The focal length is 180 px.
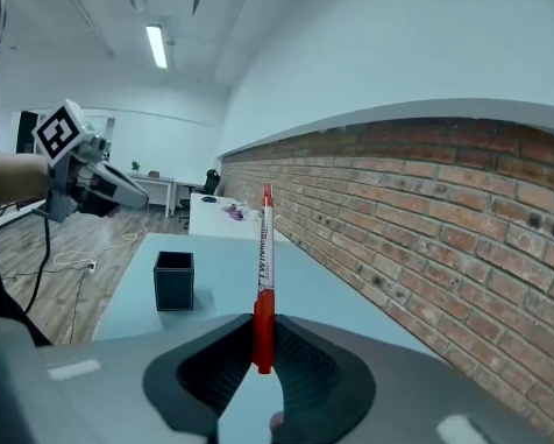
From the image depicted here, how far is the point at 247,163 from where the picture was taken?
6.540 ft

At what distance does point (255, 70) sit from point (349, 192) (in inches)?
78.57

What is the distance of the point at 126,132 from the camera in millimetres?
2774

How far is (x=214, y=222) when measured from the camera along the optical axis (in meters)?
1.041

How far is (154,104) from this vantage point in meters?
2.845

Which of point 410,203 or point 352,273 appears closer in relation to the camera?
point 410,203

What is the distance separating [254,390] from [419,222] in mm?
562

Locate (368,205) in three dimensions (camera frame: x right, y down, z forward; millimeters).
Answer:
(330, -61, 603)

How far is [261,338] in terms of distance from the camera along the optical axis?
0.093 m

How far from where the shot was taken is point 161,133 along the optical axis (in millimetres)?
3077

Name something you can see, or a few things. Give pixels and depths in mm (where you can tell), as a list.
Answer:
- marker [264,272]
- pen holder [175,281]: 307 mm

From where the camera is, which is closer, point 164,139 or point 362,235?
point 362,235

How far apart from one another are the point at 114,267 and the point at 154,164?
2688 mm

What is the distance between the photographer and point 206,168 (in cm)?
363.2

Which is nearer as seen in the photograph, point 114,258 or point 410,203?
point 410,203

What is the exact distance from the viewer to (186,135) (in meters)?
3.290

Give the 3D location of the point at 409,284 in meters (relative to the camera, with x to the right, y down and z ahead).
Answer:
(0.384, 0.176, 0.429)

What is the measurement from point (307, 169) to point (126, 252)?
7.164ft
